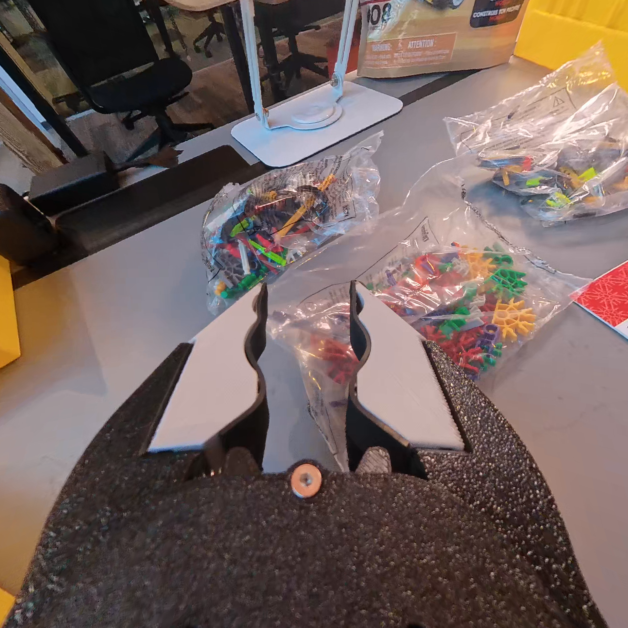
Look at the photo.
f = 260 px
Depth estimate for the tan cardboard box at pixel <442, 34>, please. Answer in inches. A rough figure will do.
15 in.

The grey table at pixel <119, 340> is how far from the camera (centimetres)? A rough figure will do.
23 cm.

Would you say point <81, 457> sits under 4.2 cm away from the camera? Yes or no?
No.

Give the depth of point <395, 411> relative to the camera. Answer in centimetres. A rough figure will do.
7 cm.

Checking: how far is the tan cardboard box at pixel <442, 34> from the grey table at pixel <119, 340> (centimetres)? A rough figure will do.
57 cm.

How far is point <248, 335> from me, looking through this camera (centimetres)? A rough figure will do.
10 cm.

